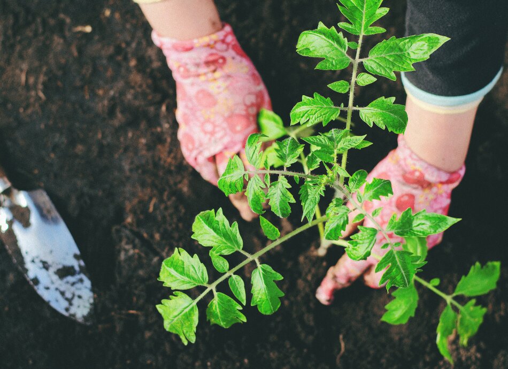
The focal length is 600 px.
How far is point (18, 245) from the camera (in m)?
0.681
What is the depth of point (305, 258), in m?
0.677
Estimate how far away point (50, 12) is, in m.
0.753
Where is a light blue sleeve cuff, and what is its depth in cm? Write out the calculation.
Position in the image: (447, 99)
Endpoints: (409, 93), (492, 87)
Span in the image = √((492 − 409)² + (93 − 87)²) = 83 px
True span ≈ 7.6 cm
Depth = focal length × true span ÷ span in the image = 600 × 7.6 ÷ 83 = 54.9 cm
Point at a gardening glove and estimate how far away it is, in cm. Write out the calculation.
Position in the image: (214, 102)
Endpoints: (205, 36), (243, 217)
Span in the image = √((243 − 205)² + (217 − 36)²) = 185 px
True span ≈ 20.4 cm
Depth = focal length × true span ÷ span in the image = 600 × 20.4 ÷ 185 = 66.2 cm
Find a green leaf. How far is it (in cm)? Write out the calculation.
Position in the image: (401, 53)
Endpoints: (364, 66), (447, 37)
Span in the image = √((447 − 364)² + (66 − 37)²) = 88 px
True span ≈ 6.0 cm
Depth = focal length × true span ÷ span in the image = 600 × 6.0 ÷ 88 = 40.9 cm
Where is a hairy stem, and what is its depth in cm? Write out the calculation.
Position in the image: (351, 104)
Endpoints: (340, 185), (362, 27)
Span in the image = √((362 − 340)² + (185 − 27)²) = 160 px
True span ≈ 11.6 cm
Depth = focal length × true span ÷ span in the image = 600 × 11.6 ÷ 160 = 43.5 cm
